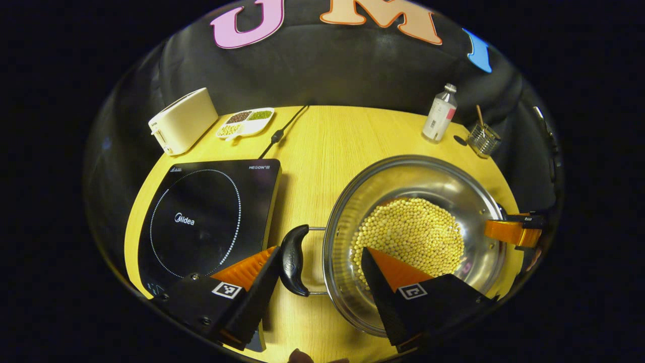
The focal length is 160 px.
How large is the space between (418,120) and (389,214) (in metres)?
0.407

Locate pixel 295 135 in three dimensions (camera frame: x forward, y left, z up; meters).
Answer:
(0.364, 0.065, 0.131)

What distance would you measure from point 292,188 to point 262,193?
7.3cm

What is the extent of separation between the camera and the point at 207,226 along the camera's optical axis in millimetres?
162

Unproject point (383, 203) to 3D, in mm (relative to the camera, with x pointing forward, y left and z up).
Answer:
(217, -87, -33)

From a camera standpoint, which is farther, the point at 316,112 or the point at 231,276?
the point at 316,112

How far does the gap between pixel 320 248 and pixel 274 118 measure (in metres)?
0.410

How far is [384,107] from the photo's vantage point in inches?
17.58

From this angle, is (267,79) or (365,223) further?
(267,79)

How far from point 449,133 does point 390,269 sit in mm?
509

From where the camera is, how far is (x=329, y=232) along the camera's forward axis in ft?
0.476

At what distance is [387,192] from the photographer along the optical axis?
215mm

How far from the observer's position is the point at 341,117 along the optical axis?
0.413 metres

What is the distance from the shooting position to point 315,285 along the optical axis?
16.8 cm

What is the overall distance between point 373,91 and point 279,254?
0.514 meters

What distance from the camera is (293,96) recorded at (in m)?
0.434

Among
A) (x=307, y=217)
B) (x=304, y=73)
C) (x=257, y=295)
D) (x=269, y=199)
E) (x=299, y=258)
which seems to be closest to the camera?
(x=257, y=295)

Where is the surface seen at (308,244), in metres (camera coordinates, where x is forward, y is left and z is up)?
(0.206, 0.019, -0.094)

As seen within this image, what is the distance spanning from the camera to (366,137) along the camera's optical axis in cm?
35.4

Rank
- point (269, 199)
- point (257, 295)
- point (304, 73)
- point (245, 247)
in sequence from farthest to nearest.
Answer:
point (304, 73), point (269, 199), point (245, 247), point (257, 295)

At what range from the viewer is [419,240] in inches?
7.27

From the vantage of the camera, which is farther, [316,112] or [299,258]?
[316,112]

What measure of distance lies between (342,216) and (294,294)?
0.137m
